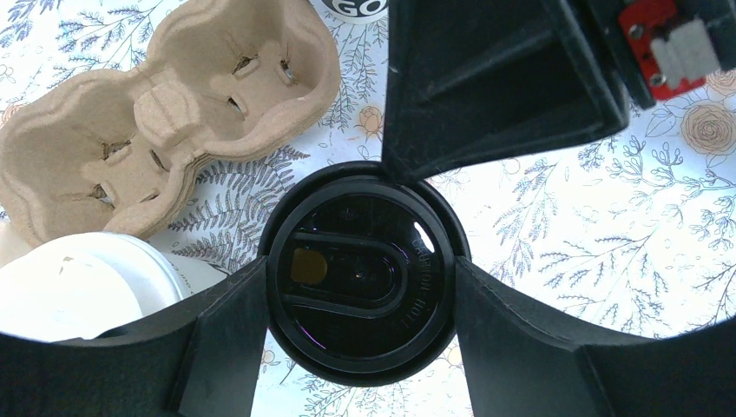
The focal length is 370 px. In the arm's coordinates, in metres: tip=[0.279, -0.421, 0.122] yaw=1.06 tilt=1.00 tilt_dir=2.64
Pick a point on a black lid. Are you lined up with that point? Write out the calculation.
Black lid: pixel (364, 236)
Going straight down, the gripper lands at: (364, 259)
Gap right in the picture ≈ 0.000 m
Gap up in the picture ≈ 0.008 m
Picture right, in the arm's axes = (cos(yaw), sin(yaw)) = (cos(1.06), sin(1.06)) = (0.489, 0.872)
Picture up, in the arm's axes = (-sin(yaw), cos(yaw)) = (-0.872, 0.489)
Move = gap right * picture right + gap up * picture up = 0.000 * (0.489, 0.872) + 0.008 * (-0.872, 0.489) = (-0.007, 0.004) m
New position = tip + move = (0.279, -0.421) + (-0.007, 0.004) = (0.272, -0.417) m
Length of the move = sqrt((-0.007)^2 + 0.004^2) = 0.008 m
Lined up (within 0.02 m)? 0.008 < 0.02, so yes
